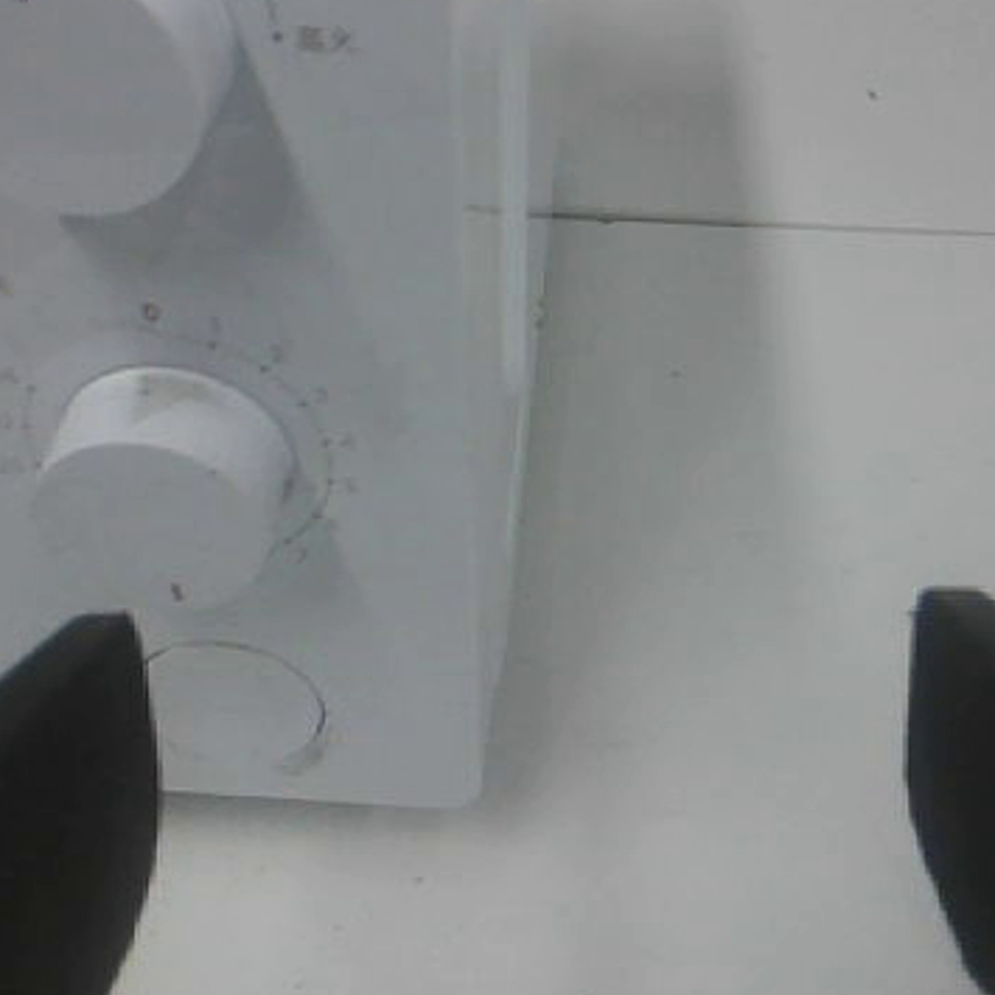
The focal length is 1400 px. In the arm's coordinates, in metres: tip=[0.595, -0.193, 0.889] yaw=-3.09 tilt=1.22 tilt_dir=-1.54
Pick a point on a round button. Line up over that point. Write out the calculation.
Round button: at (68, 35)
Going straight down, the gripper lands: below the picture
Gap right in the picture ≈ -0.053 m
Gap up in the picture ≈ 0.080 m
Picture right, in the arm's axes = (cos(yaw), sin(yaw)) = (cos(-3.09), sin(-3.09)) = (-0.999, -0.052)
Picture up, in the arm's axes = (-sin(yaw), cos(yaw)) = (0.052, -0.999)
Move = gap right · picture right + gap up · picture up = -0.053 · (-0.999, -0.052) + 0.080 · (0.052, -0.999) = (0.057, -0.077) m
Target = tip + move = (0.595, -0.193) + (0.057, -0.077) = (0.652, -0.270) m
Length of the move = √(0.057² + (-0.077)²) = 0.096 m
Lined up before the move (within 0.02 m)? 0.096 ≥ 0.02, so no
